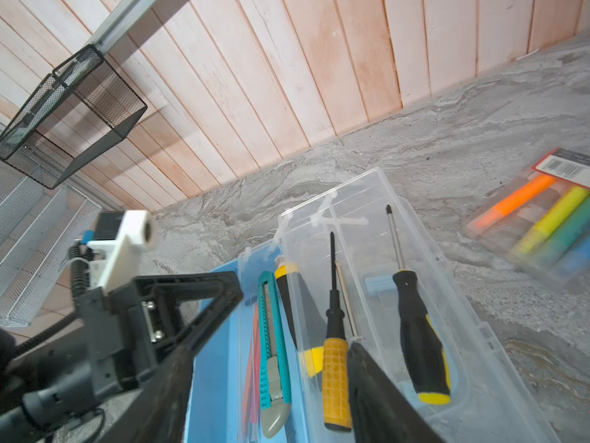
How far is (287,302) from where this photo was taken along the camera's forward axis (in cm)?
28.7

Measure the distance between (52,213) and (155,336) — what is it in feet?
2.45

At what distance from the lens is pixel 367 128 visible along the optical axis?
0.52 meters

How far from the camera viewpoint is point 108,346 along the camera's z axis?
0.464 ft

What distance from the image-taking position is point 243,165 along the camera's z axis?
2.173 feet

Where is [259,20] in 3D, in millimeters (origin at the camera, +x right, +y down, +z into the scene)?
(-66, -332, 426)

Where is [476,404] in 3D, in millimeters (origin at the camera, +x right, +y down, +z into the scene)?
(163, 155, 251)

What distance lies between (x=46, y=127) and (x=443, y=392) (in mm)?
929

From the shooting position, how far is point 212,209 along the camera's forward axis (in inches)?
24.61

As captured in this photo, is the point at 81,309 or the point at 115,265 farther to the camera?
the point at 115,265

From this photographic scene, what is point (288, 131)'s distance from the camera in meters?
0.58

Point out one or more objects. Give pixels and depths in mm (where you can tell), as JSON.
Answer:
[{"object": "teal cutter", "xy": [273, 346], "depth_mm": 272}, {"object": "black-handled screwdriver", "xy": [420, 333], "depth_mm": 179}, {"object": "marker pack", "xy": [559, 226]}, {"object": "clear lid", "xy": [360, 207]}, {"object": "yellow-handled screwdriver", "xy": [337, 375], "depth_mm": 191}]

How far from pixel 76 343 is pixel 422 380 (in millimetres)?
233

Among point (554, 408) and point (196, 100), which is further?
point (196, 100)

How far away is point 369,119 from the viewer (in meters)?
0.55

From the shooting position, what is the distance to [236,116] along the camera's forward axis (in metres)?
0.56

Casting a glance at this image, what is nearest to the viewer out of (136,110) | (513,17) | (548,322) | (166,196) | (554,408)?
(554,408)

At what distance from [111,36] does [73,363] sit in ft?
1.67
